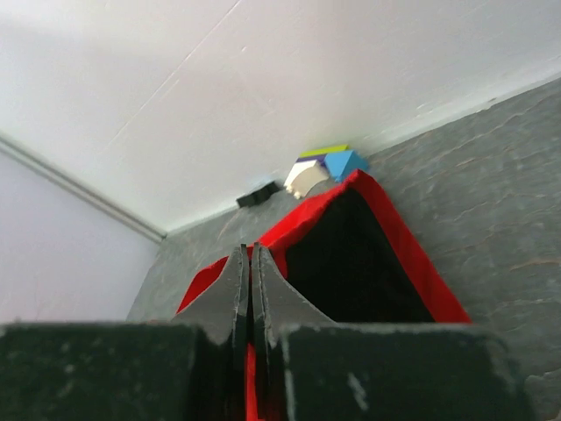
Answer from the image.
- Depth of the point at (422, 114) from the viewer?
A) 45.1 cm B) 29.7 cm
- A) 45.1 cm
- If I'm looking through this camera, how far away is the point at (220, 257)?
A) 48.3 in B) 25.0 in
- B) 25.0 in
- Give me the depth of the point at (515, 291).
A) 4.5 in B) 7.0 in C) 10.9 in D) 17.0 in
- C) 10.9 in
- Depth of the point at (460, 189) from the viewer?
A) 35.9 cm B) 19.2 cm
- A) 35.9 cm
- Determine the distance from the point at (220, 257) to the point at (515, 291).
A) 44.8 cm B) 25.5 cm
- A) 44.8 cm
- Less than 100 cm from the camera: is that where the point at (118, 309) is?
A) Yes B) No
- A) Yes
